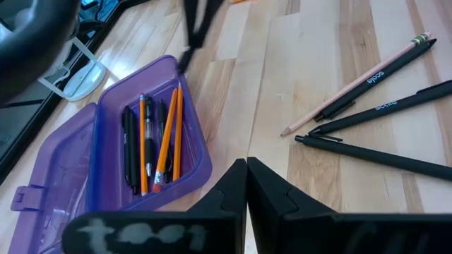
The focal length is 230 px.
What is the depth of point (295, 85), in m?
0.273
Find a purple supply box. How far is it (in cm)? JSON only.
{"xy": [80, 152], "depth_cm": 36.1}
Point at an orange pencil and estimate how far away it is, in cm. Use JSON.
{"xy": [178, 145], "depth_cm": 28.1}
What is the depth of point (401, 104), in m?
0.205
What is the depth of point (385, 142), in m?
0.201
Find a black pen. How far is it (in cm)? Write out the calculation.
Location: (344, 102)
Edges: (317, 121), (435, 40)
Span in pixels = sqrt((435 - 317)**2 + (121 - 40)**2) = 143 px
Physical span ~ 14.6 cm
Distance from the camera = focal length * physical span / span in pixels = 230 * 14.6 / 143 = 23.5 cm
